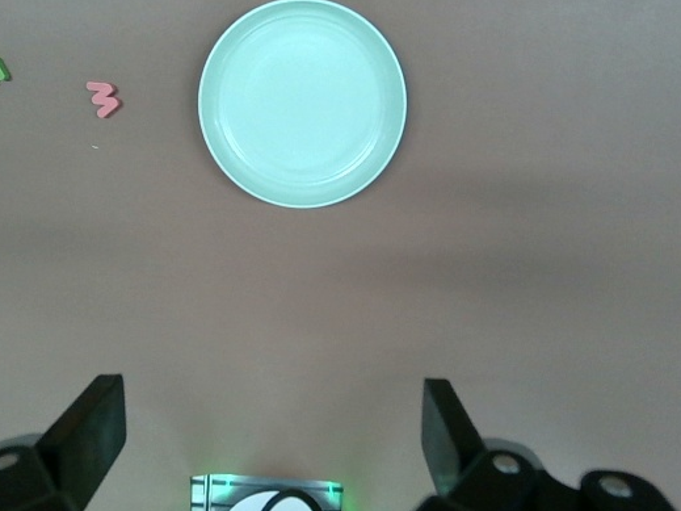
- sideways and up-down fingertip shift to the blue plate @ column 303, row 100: Right: 1 cm, up: 12 cm
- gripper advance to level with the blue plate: 35 cm
